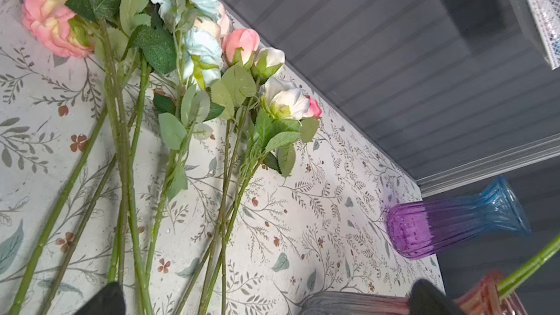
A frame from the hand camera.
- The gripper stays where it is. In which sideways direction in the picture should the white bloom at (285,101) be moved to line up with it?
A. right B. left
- B
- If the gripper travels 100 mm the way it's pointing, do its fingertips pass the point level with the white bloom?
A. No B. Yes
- A
